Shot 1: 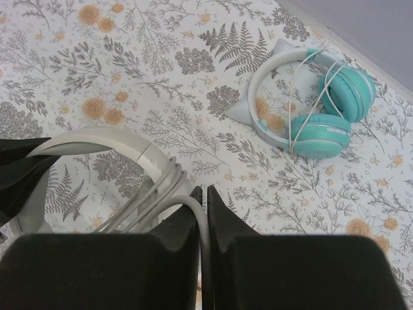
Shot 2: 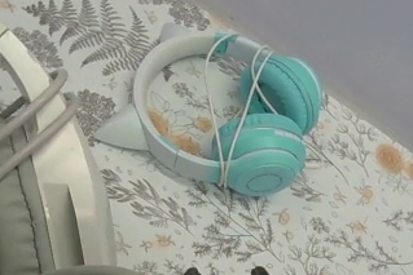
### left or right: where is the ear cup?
Left.

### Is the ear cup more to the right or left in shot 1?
Right.

